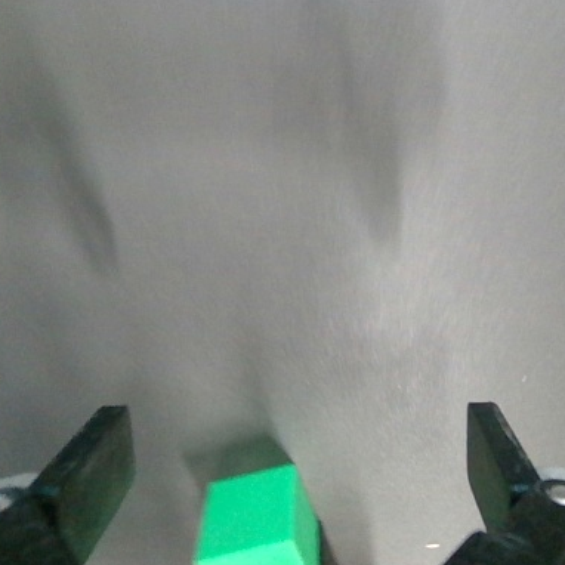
- What two moves in the plane at right angles to the fingers would put the TCP in line with the green cube? Roughly is fine. Answer in a sentence.
- Go 1 inch to the left and 2 inches down.
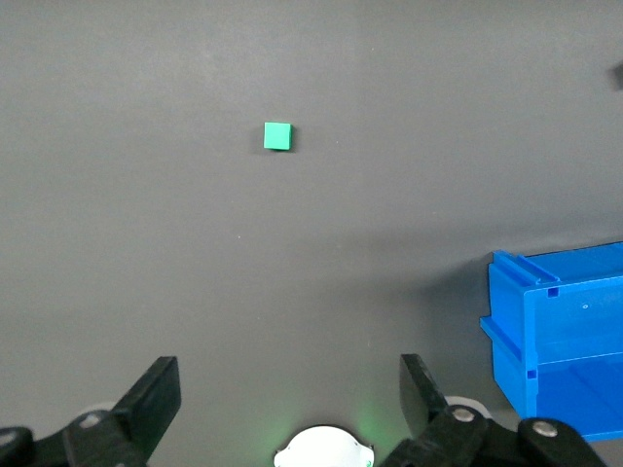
- What two moves in the plane at right angles to the fingers would put the TCP in line with the green cube? Roughly is fine. Answer in a sentence.
- Go 2 inches to the left and 7 inches up.
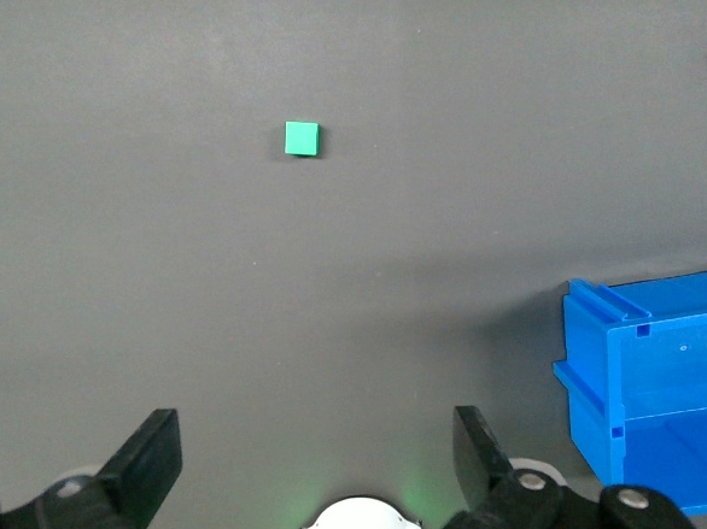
- What two moves in the plane at right angles to the fingers would put the TCP in line with the green cube? Roughly is fine. Answer in a sentence.
- Go 2 inches to the left and 7 inches up.
